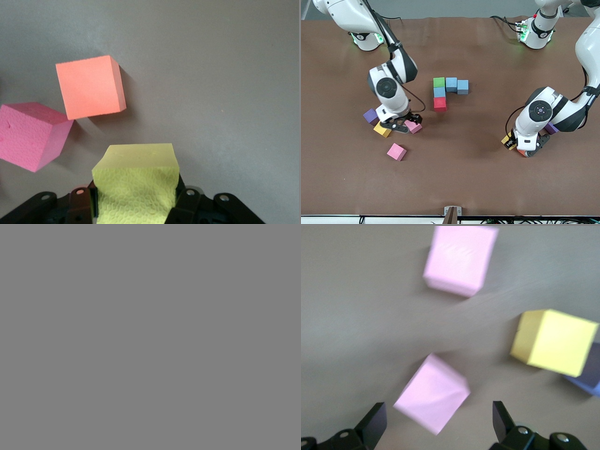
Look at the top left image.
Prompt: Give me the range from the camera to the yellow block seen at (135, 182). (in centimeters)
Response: 12.4 cm

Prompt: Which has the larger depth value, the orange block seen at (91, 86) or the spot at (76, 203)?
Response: The orange block seen at (91, 86)

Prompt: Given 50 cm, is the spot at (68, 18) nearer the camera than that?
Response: Yes

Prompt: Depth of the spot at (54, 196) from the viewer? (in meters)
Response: 0.110 m

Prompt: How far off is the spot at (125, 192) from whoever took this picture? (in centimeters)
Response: 12.4 cm

